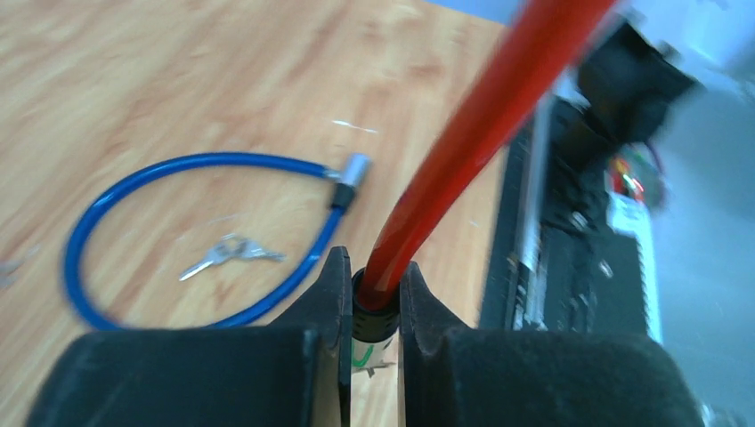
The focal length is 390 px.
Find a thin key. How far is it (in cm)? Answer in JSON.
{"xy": [218, 253], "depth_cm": 31.4}
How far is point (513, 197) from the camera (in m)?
0.394
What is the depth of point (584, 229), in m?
0.374
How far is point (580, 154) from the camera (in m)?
0.389
